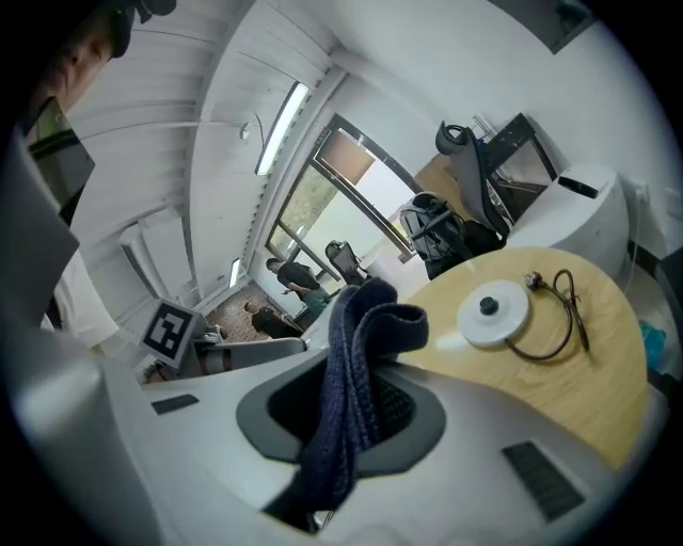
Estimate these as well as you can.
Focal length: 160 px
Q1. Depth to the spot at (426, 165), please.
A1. 1.68 m

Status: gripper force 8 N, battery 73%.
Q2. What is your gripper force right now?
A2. My gripper force is 8 N.

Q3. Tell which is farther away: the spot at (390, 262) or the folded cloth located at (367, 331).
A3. the spot at (390, 262)

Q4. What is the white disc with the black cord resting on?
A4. It is resting on a light wooden tabletop with a rounded edge.

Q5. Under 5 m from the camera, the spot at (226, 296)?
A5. yep

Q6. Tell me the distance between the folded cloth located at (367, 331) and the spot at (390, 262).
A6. 2.49 m

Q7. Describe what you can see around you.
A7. I'm in a white-walled room with strip lighting, large windows and office chairs. A dark blue cloth is right in front of me, next to a wooden table holding a white disc and a black cord. A few people are around, including one close by at the upper left and others further back.

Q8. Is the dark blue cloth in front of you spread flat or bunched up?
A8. Bunched up

